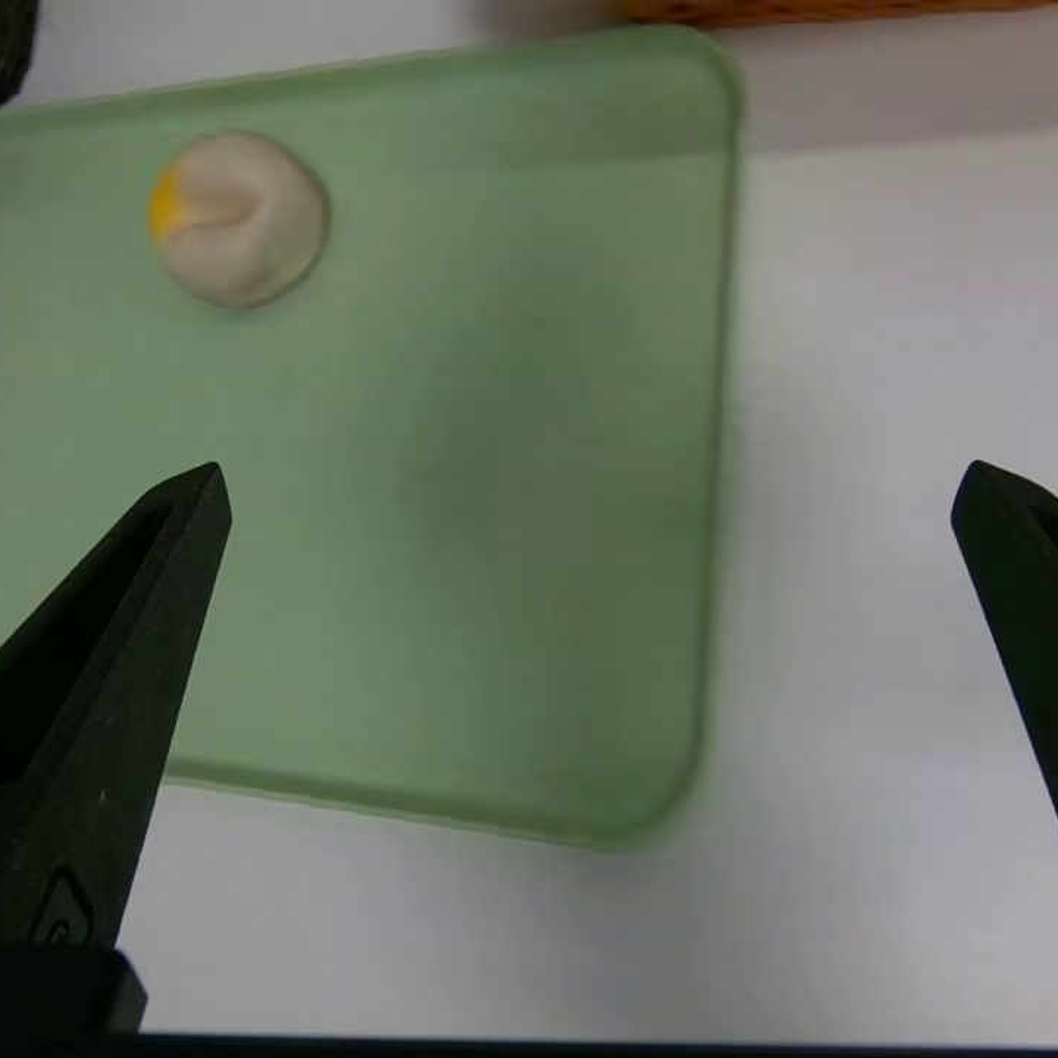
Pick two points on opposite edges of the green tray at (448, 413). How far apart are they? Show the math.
True size: about 27.2 cm
Opposite edges: (252, 790), (293, 74)
Apparent size = sqrt((293 - 252)^2 + (790 - 74)^2) = 717 px
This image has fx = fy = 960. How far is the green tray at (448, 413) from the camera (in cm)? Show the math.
Distance = focal length * true size / apparent size = 960 * 27.2 / 717 = 36.4 cm
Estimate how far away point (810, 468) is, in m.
0.296
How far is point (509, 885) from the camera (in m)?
0.309
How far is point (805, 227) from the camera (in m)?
0.306
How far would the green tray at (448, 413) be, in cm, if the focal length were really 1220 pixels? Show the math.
Distance = focal length * true size / apparent size = 1220 * 27.2 / 717 = 46.3 cm
